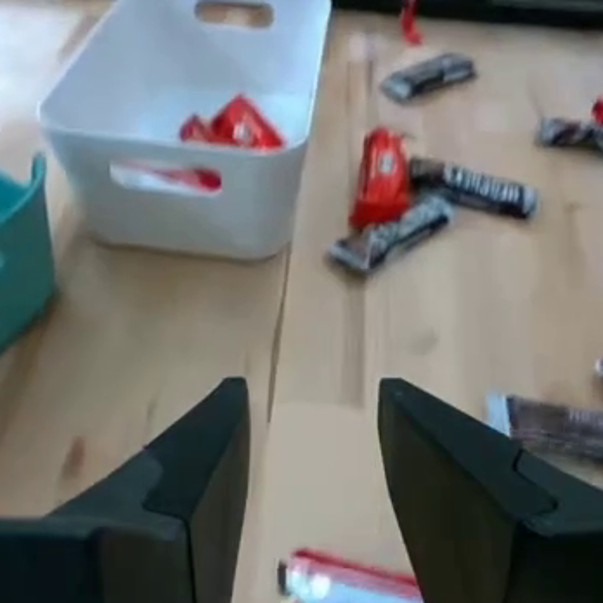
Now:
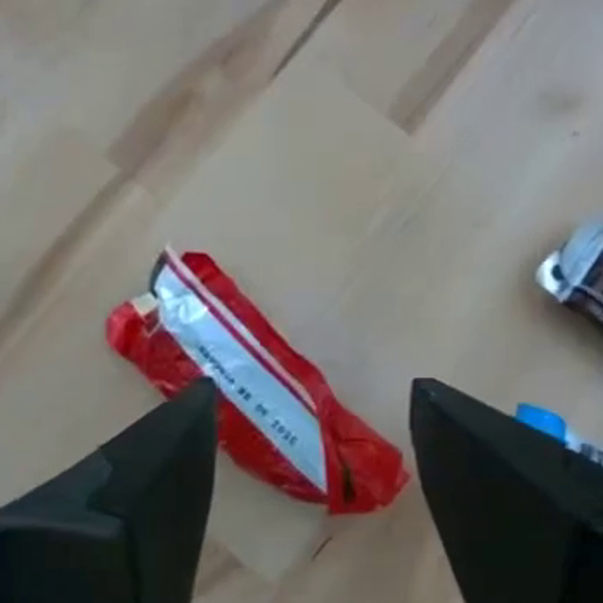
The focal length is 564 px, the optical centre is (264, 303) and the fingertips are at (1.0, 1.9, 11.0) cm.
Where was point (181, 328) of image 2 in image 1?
out of view
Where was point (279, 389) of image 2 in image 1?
[402, 600]
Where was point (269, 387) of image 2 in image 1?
out of view
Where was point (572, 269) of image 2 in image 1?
[501, 424]
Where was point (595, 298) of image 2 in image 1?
[526, 432]
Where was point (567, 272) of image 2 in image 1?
[500, 428]
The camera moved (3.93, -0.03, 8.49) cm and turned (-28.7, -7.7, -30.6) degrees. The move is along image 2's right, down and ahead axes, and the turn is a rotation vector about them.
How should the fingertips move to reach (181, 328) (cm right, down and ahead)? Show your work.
In image 1: out of view, so can't triangulate
Depth: about 13.9 cm
Right of the camera = (x - centre x) * depth / focal length = (181 - 264) * 13.9 / 564 = -2.0 cm
Down from the camera = (y - centre y) * depth / focal length = (328 - 303) * 13.9 / 564 = 0.6 cm
Offset = (right, down, depth) - fingertips = (-2.0, 0.6, 13.9) - (1.0, 1.9, 11.0) = (-3.0, -1.3, 2.9) cm
Between the fingers? no
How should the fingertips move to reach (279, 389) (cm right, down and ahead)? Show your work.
In image 1: (402, 600)
Lens distortion: small
With the camera's turn undone = (402, 600) rotated by (28.7, 7.7, 30.6) degrees = (374, 351)
Shift in x = 374 - 279 = 95 px
Pixels from centre = 374 - 264 = 110 px
Depth = (focal length * move right - pixels from centre * move ahead) / shift = (564 * 3.93 - 110 * 8.49) / 95 = (2216.52 - 933.9) / 95 = 1282.62 / 95 = 13.5 cm
Right of the camera = (x - centre x) * depth / focal length = (279 - 264) * 13.5 / 564 = 0.4 cm
Down from the camera = (y - centre y) * depth / focal length = (389 - 303) * 13.5 / 564 = 2.1 cm
Offset = (right, down, depth) - fingertips = (0.4, 2.1, 13.5) - (1.0, 1.9, 11.0) = (-0.6, 0.2, 2.5) cm
Between the fingers? no
